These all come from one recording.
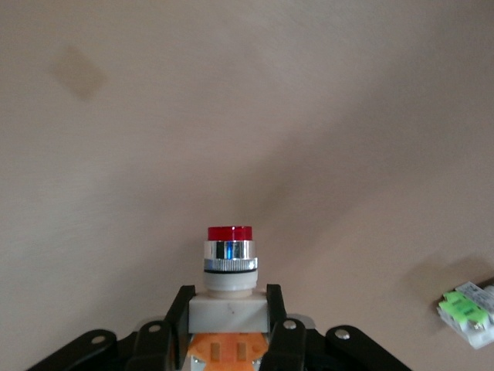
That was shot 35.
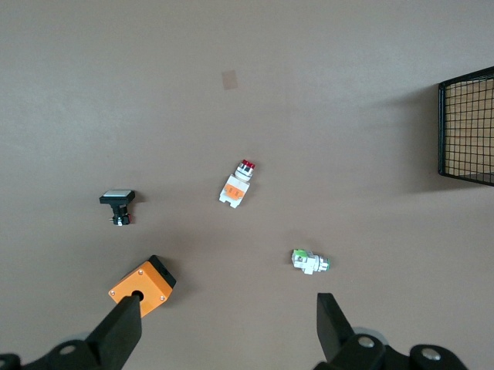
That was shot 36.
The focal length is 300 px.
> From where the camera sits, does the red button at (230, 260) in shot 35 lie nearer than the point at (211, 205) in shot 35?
Yes
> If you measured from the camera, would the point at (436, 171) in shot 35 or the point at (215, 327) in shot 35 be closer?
The point at (215, 327) in shot 35, by the look of it.
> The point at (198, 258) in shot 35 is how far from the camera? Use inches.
I'd estimate 8.9 inches.
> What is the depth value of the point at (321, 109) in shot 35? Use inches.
I'd say 8.2 inches.
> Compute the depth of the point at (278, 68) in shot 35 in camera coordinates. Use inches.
Roughly 7.8 inches from the viewpoint.
